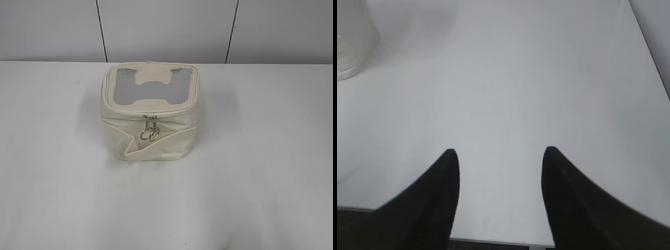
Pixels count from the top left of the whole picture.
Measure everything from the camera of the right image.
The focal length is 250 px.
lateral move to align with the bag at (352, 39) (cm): left by 21.5
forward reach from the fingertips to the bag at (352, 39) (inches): 11.8
